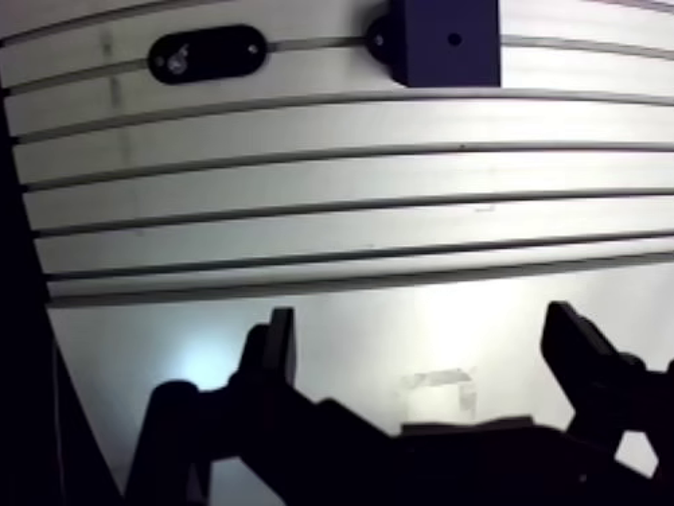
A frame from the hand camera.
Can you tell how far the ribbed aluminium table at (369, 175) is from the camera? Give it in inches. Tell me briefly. Looking through the camera, the ribbed aluminium table at (369, 175) is about 18.4 inches away.
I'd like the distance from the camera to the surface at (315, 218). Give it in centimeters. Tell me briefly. The surface at (315, 218) has a depth from the camera of 48.0 centimeters.
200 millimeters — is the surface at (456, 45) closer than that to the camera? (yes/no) no
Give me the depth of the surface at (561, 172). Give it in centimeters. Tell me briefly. The range from the camera to the surface at (561, 172) is 47.3 centimeters.
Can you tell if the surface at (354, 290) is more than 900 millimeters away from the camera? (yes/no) no
